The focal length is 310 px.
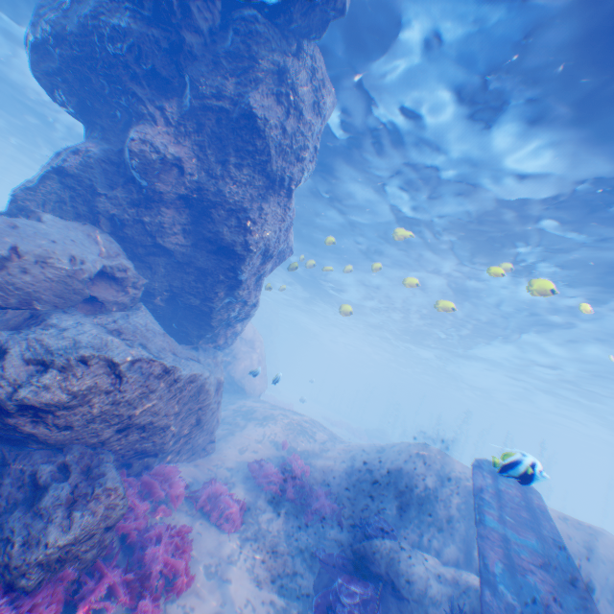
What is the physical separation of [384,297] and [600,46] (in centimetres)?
2078

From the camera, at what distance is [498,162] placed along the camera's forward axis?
9.92m

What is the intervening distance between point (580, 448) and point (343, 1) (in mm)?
97623

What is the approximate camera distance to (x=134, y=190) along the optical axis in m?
7.99

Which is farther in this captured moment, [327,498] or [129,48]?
[327,498]

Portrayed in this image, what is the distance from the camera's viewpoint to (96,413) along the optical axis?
561cm

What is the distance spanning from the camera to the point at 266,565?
25.1 feet

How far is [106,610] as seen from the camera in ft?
15.7

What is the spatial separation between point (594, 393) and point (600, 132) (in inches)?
1216

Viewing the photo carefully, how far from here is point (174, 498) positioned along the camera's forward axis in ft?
24.8

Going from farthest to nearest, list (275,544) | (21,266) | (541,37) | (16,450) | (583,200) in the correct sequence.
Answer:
(583,200) → (275,544) → (541,37) → (21,266) → (16,450)

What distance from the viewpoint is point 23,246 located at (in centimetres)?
590

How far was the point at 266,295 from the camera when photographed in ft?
156

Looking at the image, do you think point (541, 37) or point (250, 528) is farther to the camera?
point (250, 528)

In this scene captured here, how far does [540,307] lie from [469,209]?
937 centimetres

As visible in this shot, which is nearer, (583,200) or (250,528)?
(250,528)

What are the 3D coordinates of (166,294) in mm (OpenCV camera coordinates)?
(-4446, -410, 9711)

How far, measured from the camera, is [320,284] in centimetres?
3038

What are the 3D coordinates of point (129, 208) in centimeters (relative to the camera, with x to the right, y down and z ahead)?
(-473, -263, 820)

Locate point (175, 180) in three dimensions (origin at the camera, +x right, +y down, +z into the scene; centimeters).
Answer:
(-344, -329, 801)

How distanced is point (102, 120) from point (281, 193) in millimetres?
5070

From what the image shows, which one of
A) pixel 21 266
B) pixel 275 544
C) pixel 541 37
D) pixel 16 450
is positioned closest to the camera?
pixel 16 450

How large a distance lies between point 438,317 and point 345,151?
18.0m
